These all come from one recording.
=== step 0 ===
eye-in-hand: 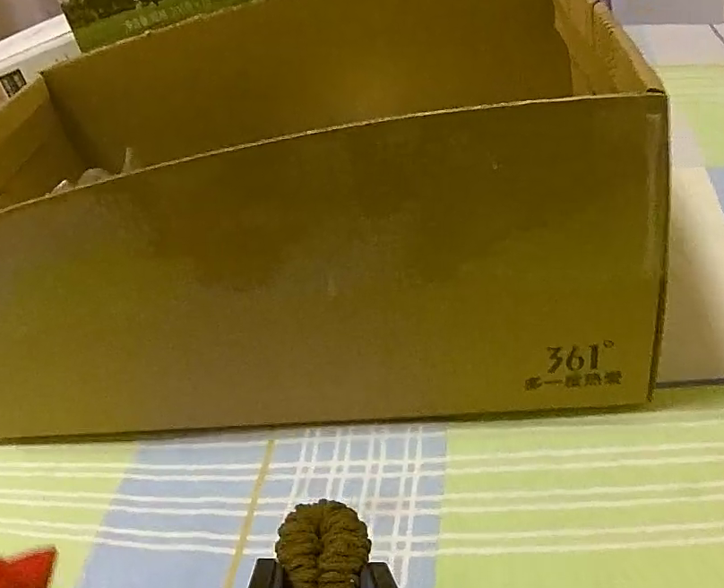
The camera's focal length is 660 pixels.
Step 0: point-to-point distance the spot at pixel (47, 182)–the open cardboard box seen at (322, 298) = 26 cm
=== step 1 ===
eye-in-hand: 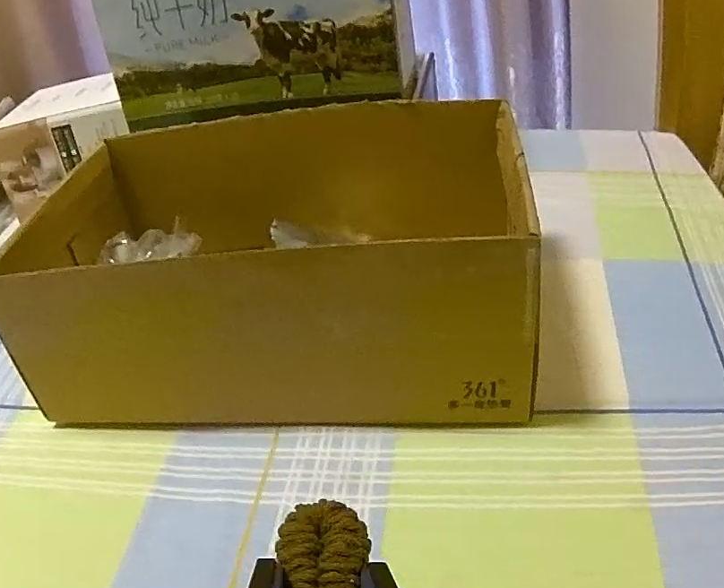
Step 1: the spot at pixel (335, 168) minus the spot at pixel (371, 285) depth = 19 cm
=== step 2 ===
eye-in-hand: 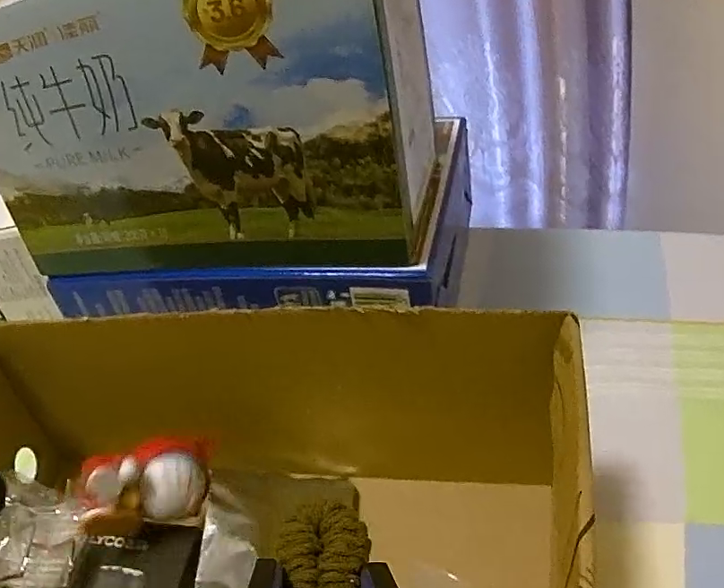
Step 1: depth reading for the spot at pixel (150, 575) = 33 cm
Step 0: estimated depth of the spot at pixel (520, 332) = 23 cm
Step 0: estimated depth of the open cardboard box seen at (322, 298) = 23 cm
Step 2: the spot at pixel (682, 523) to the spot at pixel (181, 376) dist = 29 cm
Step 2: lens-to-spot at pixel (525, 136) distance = 137 cm
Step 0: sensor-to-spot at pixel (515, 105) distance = 18 cm
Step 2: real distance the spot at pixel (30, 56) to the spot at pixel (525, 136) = 118 cm
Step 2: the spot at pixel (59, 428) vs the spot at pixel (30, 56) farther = the spot at pixel (59, 428)
